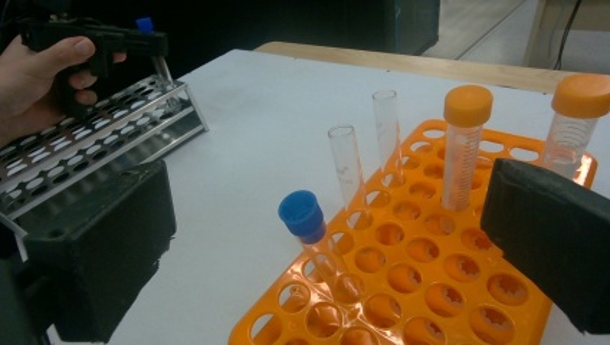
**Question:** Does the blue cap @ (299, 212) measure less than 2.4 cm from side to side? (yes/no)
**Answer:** yes

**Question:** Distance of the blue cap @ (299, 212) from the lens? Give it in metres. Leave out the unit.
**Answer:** 0.122

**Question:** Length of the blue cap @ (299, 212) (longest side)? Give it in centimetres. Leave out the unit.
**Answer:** 2.2

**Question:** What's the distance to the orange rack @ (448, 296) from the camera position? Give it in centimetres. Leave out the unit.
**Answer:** 16.7

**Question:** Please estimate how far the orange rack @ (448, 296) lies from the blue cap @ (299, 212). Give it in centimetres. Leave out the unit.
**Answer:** 10.5

